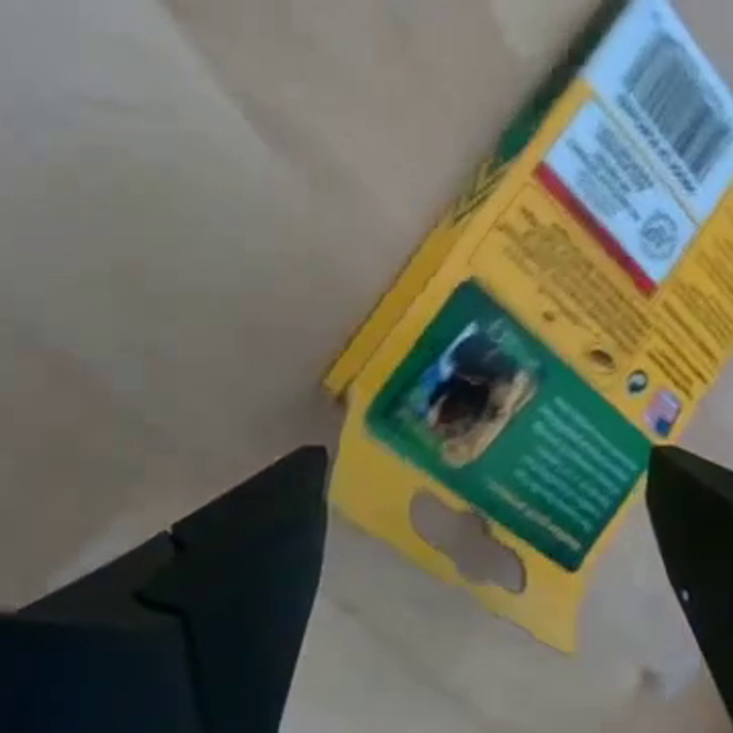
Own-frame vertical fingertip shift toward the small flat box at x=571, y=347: up
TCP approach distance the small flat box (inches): 1
